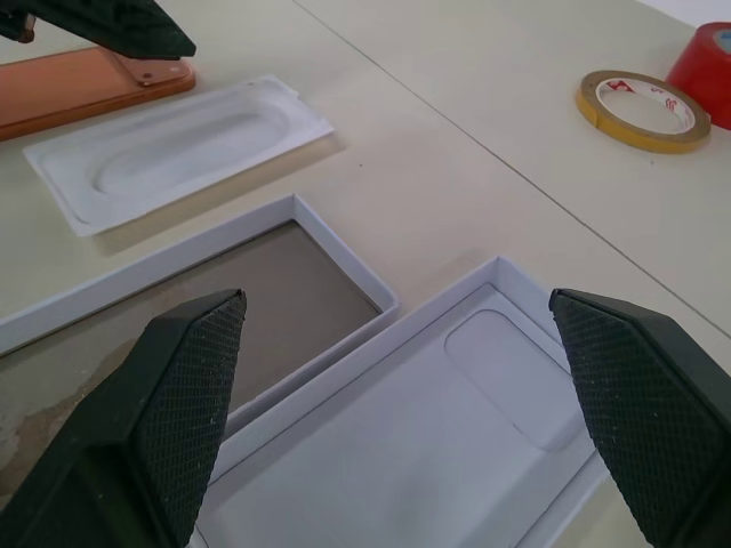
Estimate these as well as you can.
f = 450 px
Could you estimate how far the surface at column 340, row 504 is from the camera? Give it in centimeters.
About 18.1cm from the camera.

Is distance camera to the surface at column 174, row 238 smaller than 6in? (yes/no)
No.

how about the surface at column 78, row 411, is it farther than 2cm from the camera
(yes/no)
Yes.

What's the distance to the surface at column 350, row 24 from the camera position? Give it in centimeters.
The camera is 44.3cm from the surface at column 350, row 24.

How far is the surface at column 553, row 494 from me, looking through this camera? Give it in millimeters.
It's about 179mm away.

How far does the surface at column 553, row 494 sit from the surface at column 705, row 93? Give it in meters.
approx 0.390m

